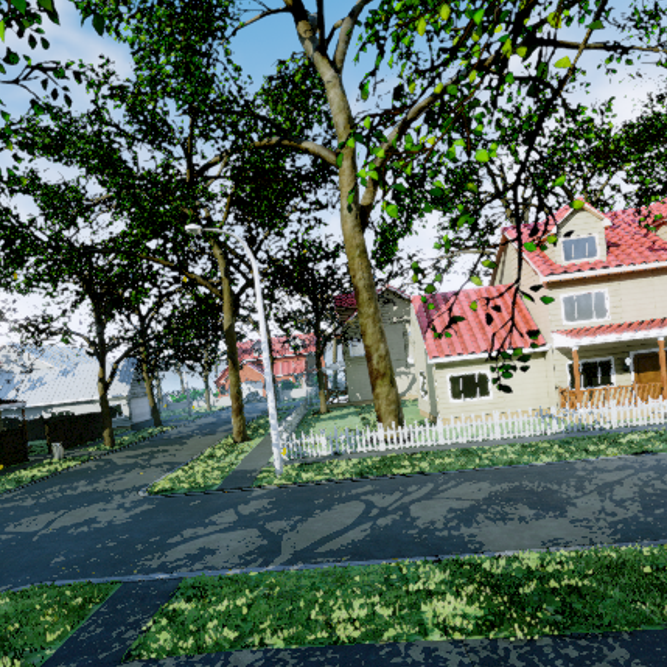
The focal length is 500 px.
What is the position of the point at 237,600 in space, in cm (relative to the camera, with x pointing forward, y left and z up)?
(742, 155, -431)

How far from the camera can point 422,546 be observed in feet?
31.3

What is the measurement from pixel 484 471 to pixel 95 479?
15.6 metres

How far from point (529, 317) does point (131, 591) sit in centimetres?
2207

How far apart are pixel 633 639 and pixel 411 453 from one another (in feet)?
42.1

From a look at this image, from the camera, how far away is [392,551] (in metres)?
9.40

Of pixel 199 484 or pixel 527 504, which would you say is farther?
pixel 199 484

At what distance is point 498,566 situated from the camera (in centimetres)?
810

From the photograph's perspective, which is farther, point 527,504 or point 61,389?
point 61,389

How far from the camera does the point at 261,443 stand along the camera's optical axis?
2505cm

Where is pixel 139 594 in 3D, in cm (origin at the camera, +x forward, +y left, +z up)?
(807, 347, -467)

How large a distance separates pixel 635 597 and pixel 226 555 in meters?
7.04

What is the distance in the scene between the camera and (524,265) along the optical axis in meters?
26.1

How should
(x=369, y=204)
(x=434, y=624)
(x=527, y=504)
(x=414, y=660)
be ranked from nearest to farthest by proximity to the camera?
(x=414, y=660)
(x=434, y=624)
(x=527, y=504)
(x=369, y=204)

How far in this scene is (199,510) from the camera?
1346cm

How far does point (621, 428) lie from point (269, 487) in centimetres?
1356

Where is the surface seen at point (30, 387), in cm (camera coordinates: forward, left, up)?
(4381, 2856, -513)

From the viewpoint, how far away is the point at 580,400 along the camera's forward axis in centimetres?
2152

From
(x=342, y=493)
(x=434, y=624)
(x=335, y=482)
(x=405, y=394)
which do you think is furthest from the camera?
(x=405, y=394)

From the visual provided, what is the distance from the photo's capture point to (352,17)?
2411 cm

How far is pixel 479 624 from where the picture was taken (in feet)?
20.8

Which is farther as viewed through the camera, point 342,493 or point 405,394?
point 405,394

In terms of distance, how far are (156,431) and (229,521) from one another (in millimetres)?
28728
